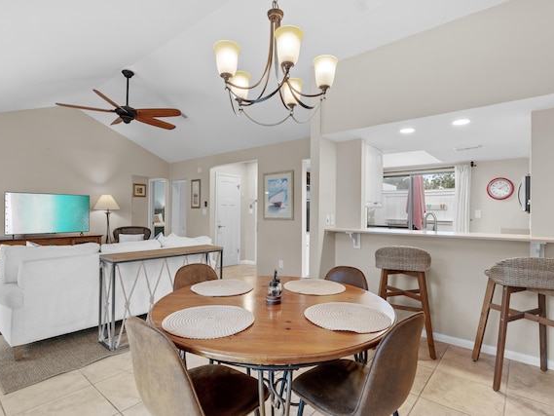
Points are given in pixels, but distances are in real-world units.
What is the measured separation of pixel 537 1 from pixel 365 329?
8.05 ft

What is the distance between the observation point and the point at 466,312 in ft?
8.31

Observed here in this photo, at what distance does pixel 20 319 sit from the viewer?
7.77 feet

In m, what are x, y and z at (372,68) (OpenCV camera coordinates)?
(0.87, -1.26, 2.72)

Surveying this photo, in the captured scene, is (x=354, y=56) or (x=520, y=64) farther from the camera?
(x=354, y=56)

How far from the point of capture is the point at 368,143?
3.25 meters

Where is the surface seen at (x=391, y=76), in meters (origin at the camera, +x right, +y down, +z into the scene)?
(1.00, -1.15, 2.61)

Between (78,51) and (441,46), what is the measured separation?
3338 mm

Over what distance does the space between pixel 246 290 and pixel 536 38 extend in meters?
2.51

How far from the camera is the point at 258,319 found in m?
1.31

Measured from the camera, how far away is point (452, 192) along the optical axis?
5.12m

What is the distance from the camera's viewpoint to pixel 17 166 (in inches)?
203

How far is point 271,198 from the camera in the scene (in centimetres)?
510

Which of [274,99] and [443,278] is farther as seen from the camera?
[274,99]

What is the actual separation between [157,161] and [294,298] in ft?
20.4

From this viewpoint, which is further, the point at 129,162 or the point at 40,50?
the point at 129,162

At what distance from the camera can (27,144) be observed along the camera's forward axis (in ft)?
17.3

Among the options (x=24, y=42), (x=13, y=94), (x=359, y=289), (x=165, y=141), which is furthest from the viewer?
(x=165, y=141)

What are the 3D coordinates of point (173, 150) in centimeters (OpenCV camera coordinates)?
(-217, -121, 642)

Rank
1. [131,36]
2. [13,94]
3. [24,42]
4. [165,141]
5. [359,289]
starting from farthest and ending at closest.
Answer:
[165,141] > [13,94] > [131,36] > [24,42] > [359,289]

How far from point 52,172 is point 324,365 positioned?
19.9 feet

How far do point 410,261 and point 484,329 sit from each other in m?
0.70

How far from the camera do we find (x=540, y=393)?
191 centimetres
